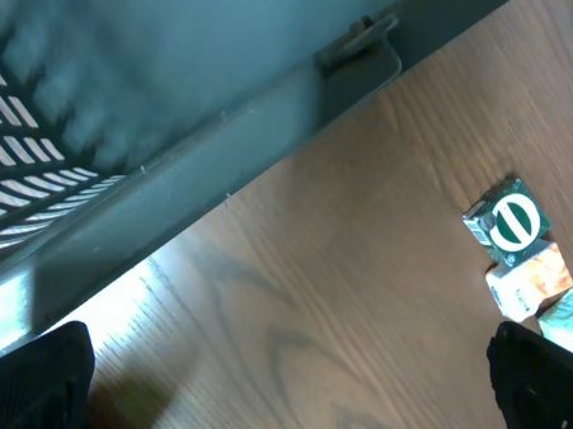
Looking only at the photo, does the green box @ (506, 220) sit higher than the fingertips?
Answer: yes
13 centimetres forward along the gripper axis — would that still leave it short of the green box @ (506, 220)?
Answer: yes
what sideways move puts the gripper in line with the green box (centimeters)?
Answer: 21.2 centimetres right
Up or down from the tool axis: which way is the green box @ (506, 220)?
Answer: down
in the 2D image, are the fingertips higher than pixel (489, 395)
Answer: yes
